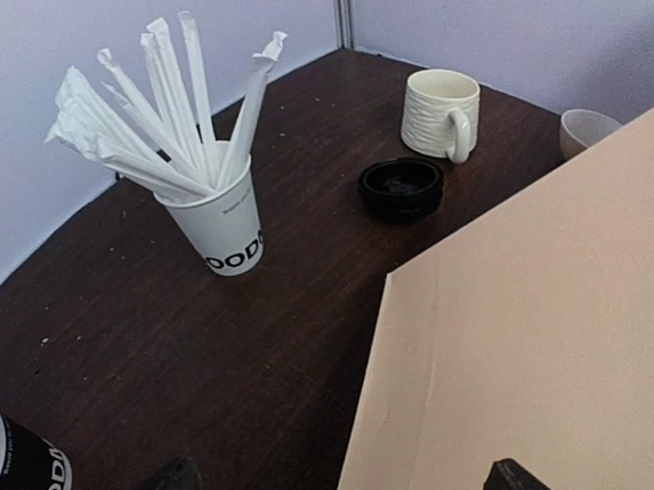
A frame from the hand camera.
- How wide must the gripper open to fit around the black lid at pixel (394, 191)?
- Something like 8.5 centimeters.
